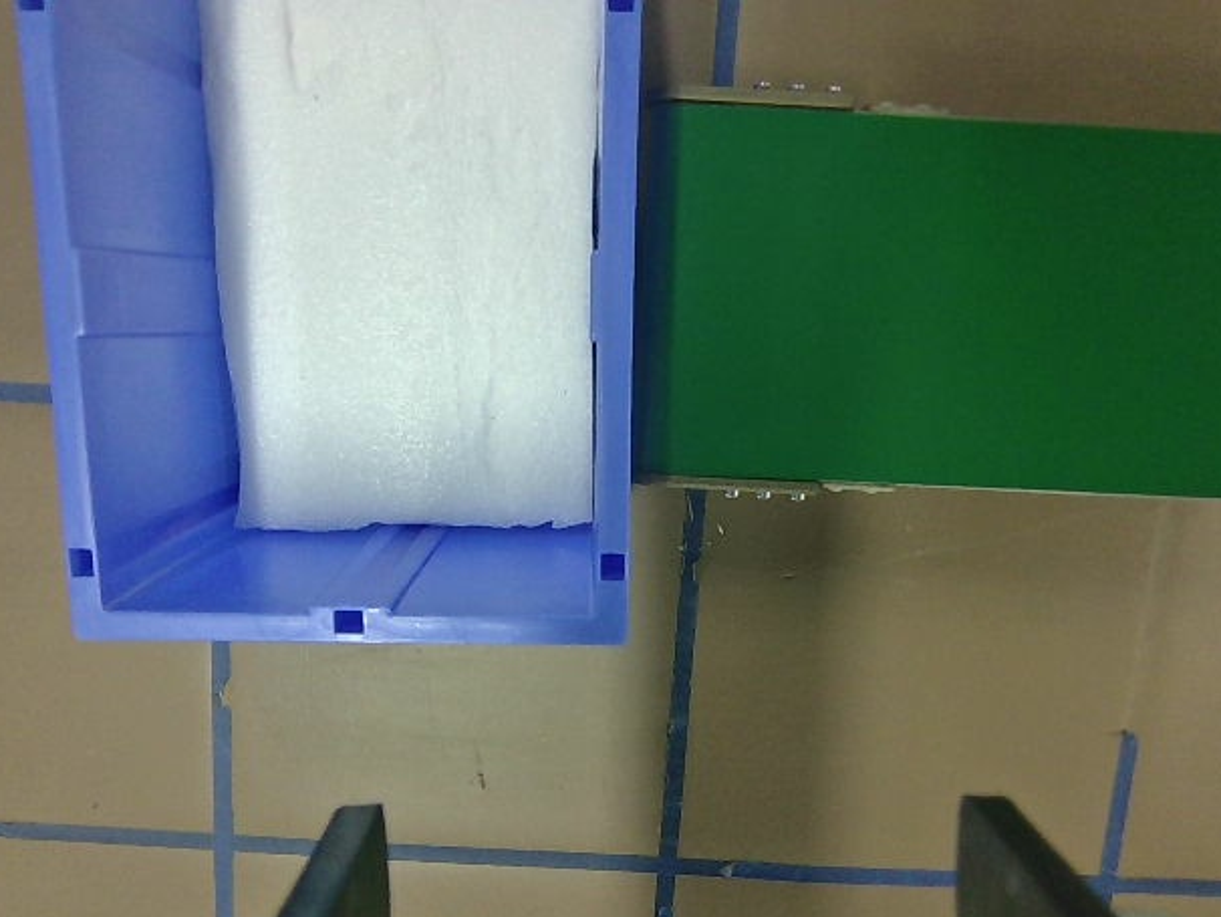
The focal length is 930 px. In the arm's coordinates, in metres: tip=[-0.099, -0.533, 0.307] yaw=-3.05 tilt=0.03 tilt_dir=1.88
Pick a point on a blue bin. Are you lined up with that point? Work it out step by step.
Blue bin: pixel (164, 565)
Spot straight below the gripper: (627, 578)
Offset right in the picture ≈ -0.185 m
Offset up in the picture ≈ 0.001 m
Picture right, in the arm's axes = (cos(yaw), sin(yaw)) = (cos(-3.05), sin(-3.05)) = (-0.996, -0.091)
Picture up, in the arm's axes = (-sin(yaw), cos(yaw)) = (0.091, -0.996)
Move = offset right * picture right + offset up * picture up = -0.185 * (-0.996, -0.091) + 0.001 * (0.091, -0.996) = (0.184, 0.016) m
Target = tip + move = (-0.099, -0.533) + (0.184, 0.016) = (0.085, -0.517) m
Length of the move = sqrt(0.184^2 + 0.016^2) = 0.185 m
Lined up (within 0.02 m)? 0.185 >= 0.02, so no
